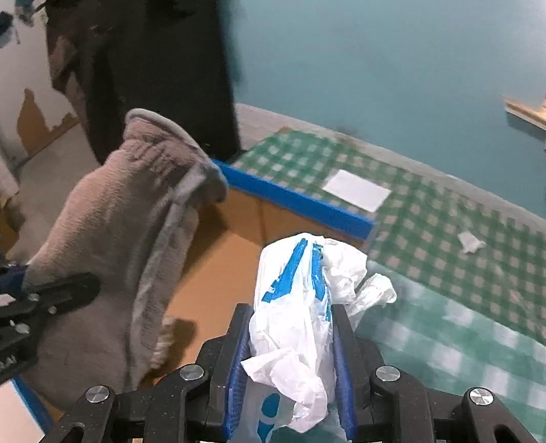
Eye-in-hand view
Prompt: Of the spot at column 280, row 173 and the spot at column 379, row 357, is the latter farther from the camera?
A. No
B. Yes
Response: A

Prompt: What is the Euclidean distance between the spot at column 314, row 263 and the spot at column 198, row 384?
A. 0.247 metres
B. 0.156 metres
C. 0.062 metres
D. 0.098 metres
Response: C

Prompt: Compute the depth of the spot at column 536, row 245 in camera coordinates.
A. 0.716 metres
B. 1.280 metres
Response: A

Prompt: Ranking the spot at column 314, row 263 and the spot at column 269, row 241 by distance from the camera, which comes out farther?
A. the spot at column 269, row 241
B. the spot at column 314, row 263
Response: A

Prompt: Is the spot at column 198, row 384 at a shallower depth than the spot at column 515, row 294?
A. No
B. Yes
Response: B

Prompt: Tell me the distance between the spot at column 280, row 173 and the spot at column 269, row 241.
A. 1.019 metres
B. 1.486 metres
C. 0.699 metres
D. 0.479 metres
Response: C

